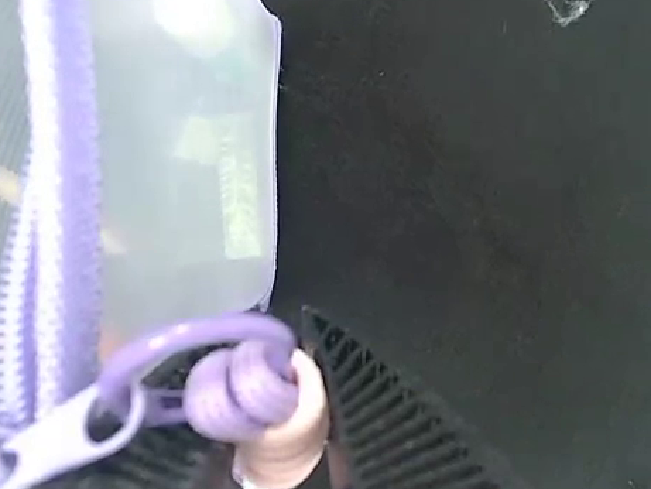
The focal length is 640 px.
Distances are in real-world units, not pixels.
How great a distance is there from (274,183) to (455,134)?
0.091 m

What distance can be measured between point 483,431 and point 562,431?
0.045 m

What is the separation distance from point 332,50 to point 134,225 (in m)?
0.118

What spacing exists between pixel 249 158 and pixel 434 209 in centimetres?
9.2

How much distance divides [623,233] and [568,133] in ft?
0.200

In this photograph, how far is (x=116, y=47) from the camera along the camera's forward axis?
10.47 inches

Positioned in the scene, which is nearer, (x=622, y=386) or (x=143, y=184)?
(x=143, y=184)

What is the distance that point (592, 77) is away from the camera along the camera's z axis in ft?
1.065

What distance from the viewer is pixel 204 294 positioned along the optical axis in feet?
0.908

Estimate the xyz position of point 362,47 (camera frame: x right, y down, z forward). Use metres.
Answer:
(0.017, -0.091, 0.295)

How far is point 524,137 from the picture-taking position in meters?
0.317

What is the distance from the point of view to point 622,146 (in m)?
0.331

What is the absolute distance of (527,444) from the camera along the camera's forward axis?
1.077ft

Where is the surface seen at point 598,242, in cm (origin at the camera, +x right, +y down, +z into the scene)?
(14.0, -0.1, 33.1)

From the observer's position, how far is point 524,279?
32.2cm

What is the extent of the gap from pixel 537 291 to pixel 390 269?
8.0cm

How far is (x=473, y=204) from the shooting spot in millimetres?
313

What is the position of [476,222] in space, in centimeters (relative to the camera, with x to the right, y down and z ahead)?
(7.4, -1.1, 31.4)

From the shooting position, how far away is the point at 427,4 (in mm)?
302
